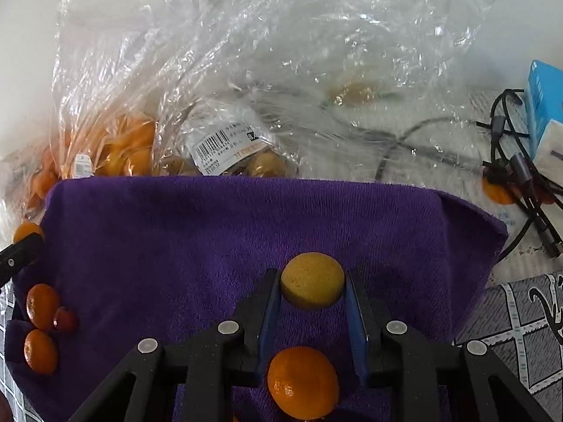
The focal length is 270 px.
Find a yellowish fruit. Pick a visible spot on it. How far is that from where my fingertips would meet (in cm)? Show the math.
Where the fingertips would meet: at (314, 282), depth ≈ 12.9 cm
Yellowish fruit: at (312, 280), depth ≈ 10.4 cm
Forward = object depth − fingertip depth = 10.4 − 12.9 = -2.5 cm
Right of the fingertips ≈ -0.1 cm
Down from the fingertips ≈ -0.8 cm
Straight-line distance = √(forward² + right² + down²) = √((-2.5)² + (-0.1)² + (-0.8)²) = 2.6 cm
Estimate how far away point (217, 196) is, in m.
0.15
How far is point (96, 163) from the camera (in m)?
0.19
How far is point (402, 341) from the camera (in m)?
0.07
